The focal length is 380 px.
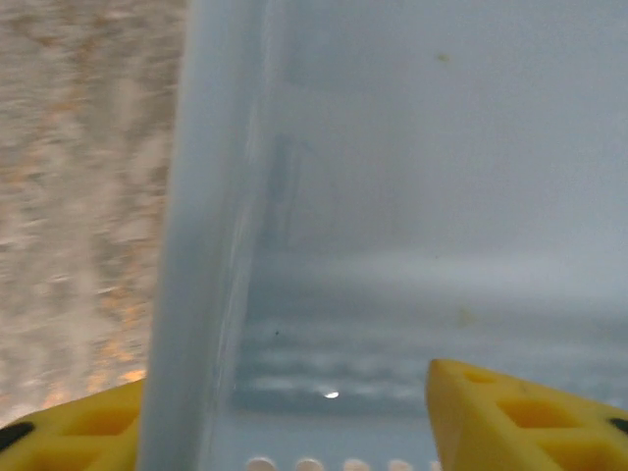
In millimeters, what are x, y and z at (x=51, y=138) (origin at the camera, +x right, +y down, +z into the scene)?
(-75, -27, 107)

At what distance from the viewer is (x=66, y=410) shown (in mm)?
70

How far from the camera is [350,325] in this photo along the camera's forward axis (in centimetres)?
13.4

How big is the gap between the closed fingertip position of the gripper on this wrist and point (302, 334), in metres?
0.038

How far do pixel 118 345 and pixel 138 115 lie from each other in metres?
0.071

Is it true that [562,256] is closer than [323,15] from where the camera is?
No

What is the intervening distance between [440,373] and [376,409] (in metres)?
0.065

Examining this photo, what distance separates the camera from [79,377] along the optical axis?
120 mm

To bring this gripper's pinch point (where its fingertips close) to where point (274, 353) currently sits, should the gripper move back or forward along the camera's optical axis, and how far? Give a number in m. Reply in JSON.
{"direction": "forward", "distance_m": 0.037}

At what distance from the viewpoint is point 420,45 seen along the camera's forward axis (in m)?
0.122

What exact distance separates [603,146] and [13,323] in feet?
0.678

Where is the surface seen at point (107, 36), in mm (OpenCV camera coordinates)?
(-58, -55, 105)

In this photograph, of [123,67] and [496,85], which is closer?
[123,67]

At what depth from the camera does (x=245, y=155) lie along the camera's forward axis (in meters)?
0.117

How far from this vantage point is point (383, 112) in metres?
0.123

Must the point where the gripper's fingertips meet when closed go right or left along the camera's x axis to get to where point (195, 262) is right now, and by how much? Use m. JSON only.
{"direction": "left", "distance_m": 0.018}

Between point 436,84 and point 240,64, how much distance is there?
0.063 metres

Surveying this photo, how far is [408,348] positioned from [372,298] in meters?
0.025

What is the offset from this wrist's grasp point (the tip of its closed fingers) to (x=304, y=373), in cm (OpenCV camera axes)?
(-0.5, 1.3, 4.0)

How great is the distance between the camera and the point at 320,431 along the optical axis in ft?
0.449

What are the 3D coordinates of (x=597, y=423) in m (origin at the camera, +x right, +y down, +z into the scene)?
(0.046, 0.031, 0.062)

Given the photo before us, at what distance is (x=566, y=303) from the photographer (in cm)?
14.9

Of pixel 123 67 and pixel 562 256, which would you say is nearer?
pixel 123 67

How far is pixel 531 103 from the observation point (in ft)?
0.432

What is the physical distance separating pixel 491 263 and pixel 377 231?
46 mm
